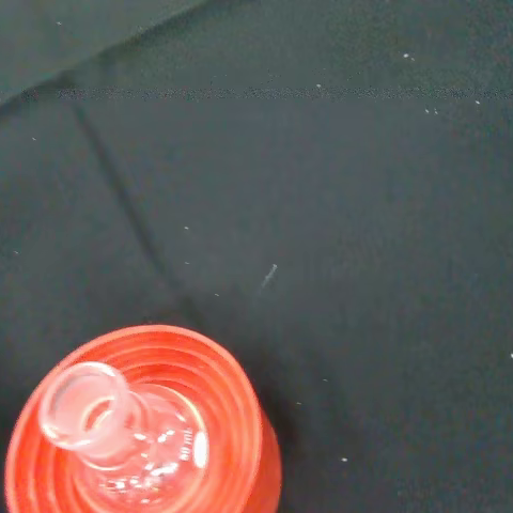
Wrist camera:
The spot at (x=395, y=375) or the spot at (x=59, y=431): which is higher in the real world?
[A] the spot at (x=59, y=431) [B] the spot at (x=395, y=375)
A

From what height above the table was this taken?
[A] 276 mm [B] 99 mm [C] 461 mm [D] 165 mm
A

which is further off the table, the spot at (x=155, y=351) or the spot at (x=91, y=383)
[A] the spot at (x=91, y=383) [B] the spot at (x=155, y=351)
A

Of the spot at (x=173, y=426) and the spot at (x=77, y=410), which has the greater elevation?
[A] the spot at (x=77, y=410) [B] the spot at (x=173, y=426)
A

